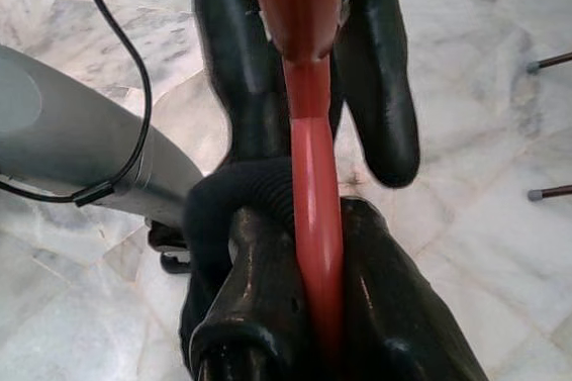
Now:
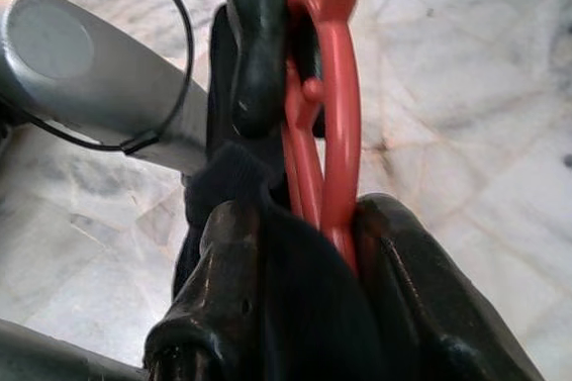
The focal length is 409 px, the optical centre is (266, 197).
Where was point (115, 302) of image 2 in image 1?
[78, 342]
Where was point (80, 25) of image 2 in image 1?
[28, 76]
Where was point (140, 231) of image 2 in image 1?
[108, 267]
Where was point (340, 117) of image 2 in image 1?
moved
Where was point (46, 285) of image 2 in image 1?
[5, 325]
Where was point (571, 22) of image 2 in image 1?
[529, 63]
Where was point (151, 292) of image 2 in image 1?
[116, 331]
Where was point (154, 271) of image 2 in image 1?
[120, 308]
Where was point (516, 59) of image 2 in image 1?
[480, 96]
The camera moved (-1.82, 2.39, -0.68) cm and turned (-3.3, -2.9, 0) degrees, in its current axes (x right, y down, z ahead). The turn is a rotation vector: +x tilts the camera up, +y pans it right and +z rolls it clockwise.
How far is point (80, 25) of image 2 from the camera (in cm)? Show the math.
Same point in image 1: (28, 76)
Lens distortion: small
With the camera's turn undone = (28, 76) rotated by (3.3, 2.9, 0) degrees = (51, 54)
Parallax in x = 51 - 80 = -29 px
Pixels from centre = 51 - 266 = -215 px
Depth = (focal length · move right - pixels from centre · move ahead) / parallax = (409 · (-1.82) - (-215) · (-0.68)) / (-29) = (-744.38 - 146.2) / (-29) = -890.58 / (-29) = 30.7 cm
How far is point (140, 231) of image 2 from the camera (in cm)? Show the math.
Same point in image 1: (108, 267)
Lens distortion: small
With the camera's turn undone = (108, 267) rotated by (3.3, 2.9, 0) degrees = (133, 242)
Parallax in y = 242 - 231 = 11 px
Pixels from centre = 242 - 197 = 45 px
Depth = (focal length · move down - pixels from centre · move ahead) / parallax = (409 · 2.39 - 45 · (-0.68)) / 11 = (977.51 - (-30.6)) / 11 = 1008.11 / 11 = 91.6 cm
